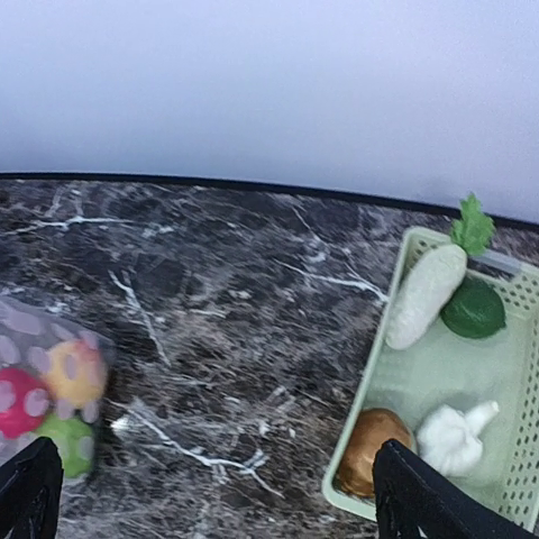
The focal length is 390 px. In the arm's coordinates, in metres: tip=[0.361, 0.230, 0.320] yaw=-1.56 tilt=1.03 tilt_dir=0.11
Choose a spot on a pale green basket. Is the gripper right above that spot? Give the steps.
Pale green basket: at (512, 370)
Where the gripper would land: (268, 483)
Error right in the picture ≈ 0.301 m
Error up in the picture ≈ 0.085 m
Picture right, in the arm's axes = (cos(yaw), sin(yaw)) = (cos(-1.56), sin(-1.56)) = (0.011, -1.000)
Picture up, in the arm's axes = (-sin(yaw), cos(yaw)) = (1.000, 0.011)
Move = error right × picture right + error up × picture up = 0.301 × (0.011, -1.000) + 0.085 × (1.000, 0.011) = (0.088, -0.300) m
Goal = tip + move = (0.361, 0.230) + (0.088, -0.300) = (0.449, -0.070) m
Length of the move = √(0.088² + (-0.300)²) = 0.313 m
Lined up (within 0.02 m)? 0.313 ≥ 0.02, so no
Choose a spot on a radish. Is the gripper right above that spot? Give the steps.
Radish: at (437, 274)
Where the gripper would land: (268, 483)
Error right in the picture ≈ 0.189 m
Error up in the picture ≈ 0.178 m
Picture right, in the arm's axes = (cos(yaw), sin(yaw)) = (cos(-1.56), sin(-1.56)) = (0.011, -1.000)
Picture up, in the arm's axes = (-sin(yaw), cos(yaw)) = (1.000, 0.011)
Move = error right × picture right + error up × picture up = 0.189 × (0.011, -1.000) + 0.178 × (1.000, 0.011) = (0.180, -0.187) m
Goal = tip + move = (0.361, 0.230) + (0.180, -0.187) = (0.541, 0.043) m
Length of the move = √(0.180² + (-0.187)²) = 0.260 m
Lined up (within 0.02 m)? 0.260 ≥ 0.02, so no
